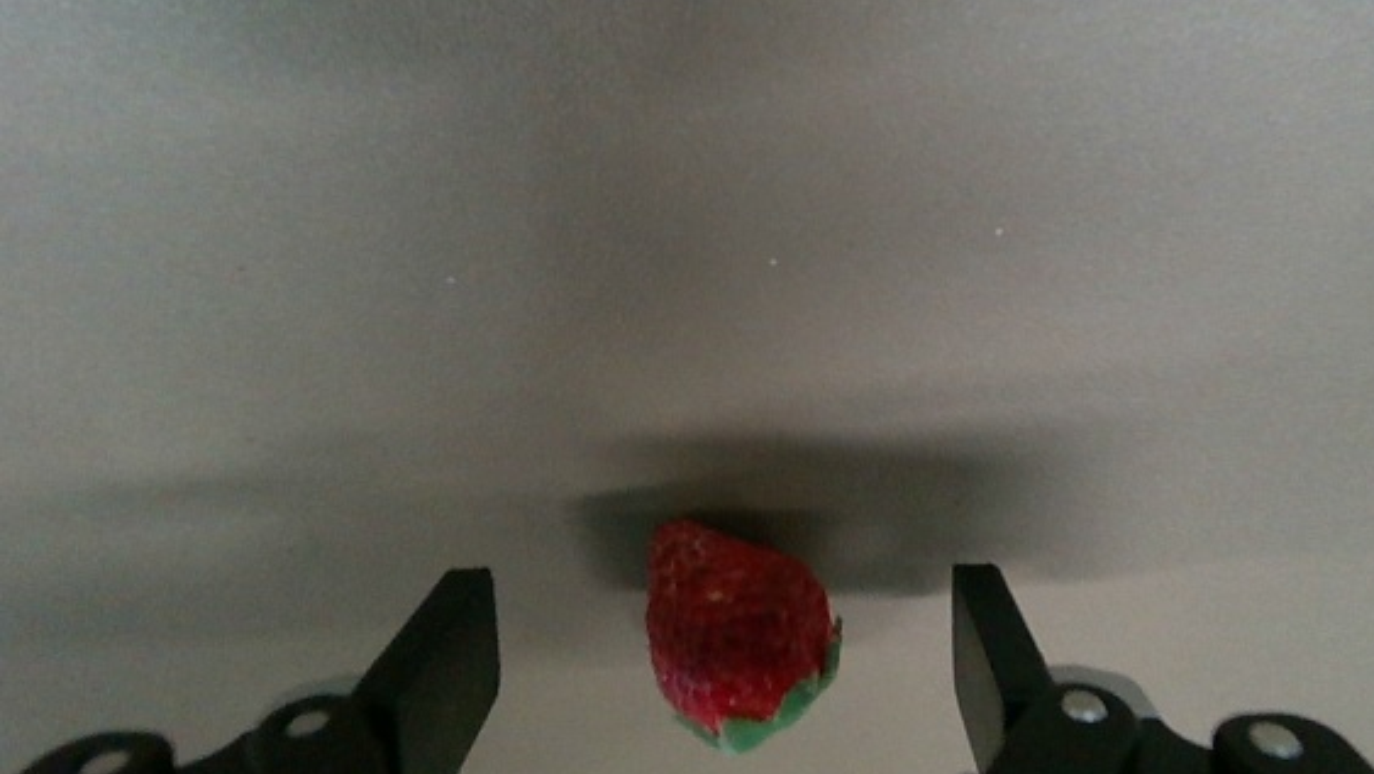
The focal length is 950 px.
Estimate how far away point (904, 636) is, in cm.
17.2
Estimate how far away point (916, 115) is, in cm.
13.2
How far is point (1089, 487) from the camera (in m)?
0.16
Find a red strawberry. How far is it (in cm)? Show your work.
Position in the image: (745, 636)
Edge pixels: (737, 750), (747, 543)
Size in pixels = sqrt((747 - 737)^2 + (750 - 543)^2) = 207 px
Physical size ≈ 3.3 cm
Depth = focal length * physical size / size in pixels = 950 * 3.3 / 207 = 15.1 cm
